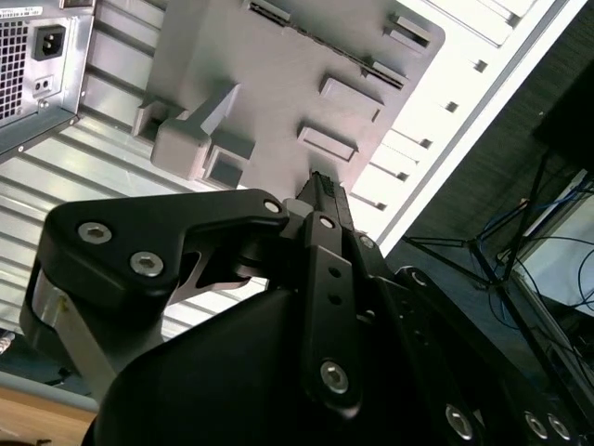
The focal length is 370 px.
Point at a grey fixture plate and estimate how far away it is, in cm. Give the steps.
Position in the image: (312, 111)
Endpoints: (145, 99), (406, 99)
Apparent size = 406 − 145 = 261 px
Actual size ≈ 23.9 cm
Depth = focal length × actual size / apparent size = 370 × 23.9 / 261 = 33.9 cm
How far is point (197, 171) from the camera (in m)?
0.224
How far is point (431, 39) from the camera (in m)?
0.282
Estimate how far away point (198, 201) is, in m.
0.104
